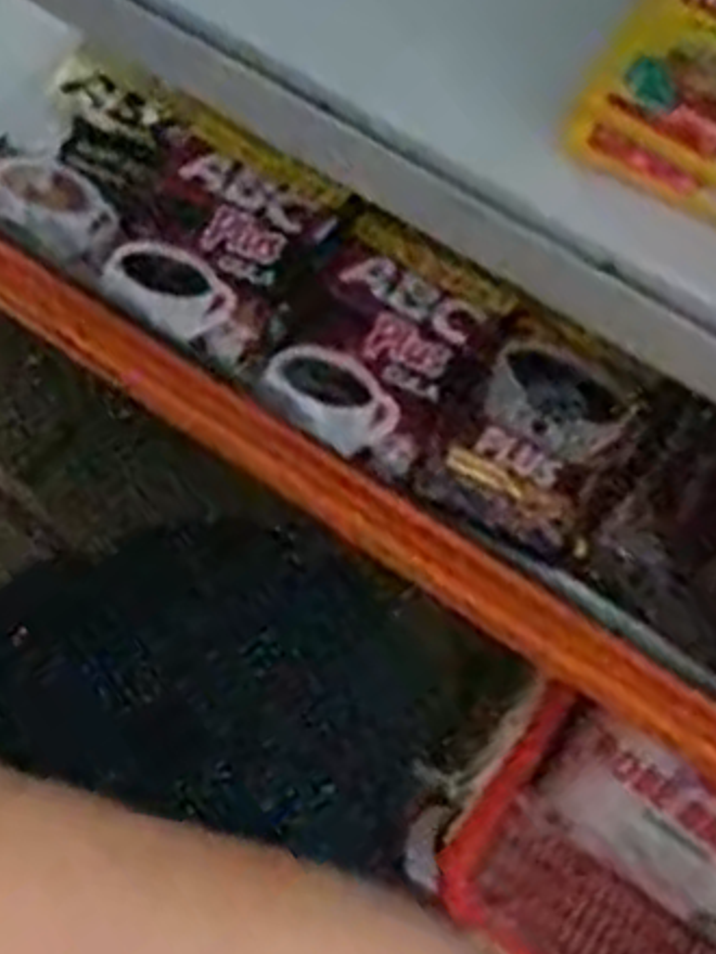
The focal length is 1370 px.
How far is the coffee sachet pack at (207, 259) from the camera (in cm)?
59.1
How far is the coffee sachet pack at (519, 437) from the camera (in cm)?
57.5
